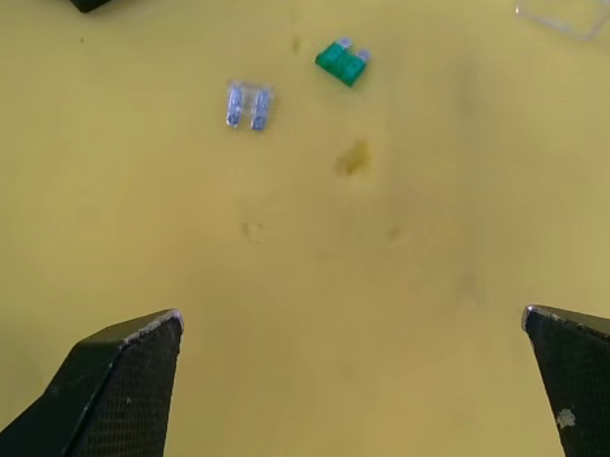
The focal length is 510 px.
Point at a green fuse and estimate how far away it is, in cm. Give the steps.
Location: (337, 60)
Edges: (328, 48), (362, 71)
Size in pixels = sqrt((362 - 328)^2 + (71 - 48)^2) = 41 px
Physical size: about 1.7 cm
Depth = focal length * physical size / size in pixels = 510 * 1.7 / 41 = 21.1 cm
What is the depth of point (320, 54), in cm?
20.7
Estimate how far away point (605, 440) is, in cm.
7.6
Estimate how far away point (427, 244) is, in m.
0.19
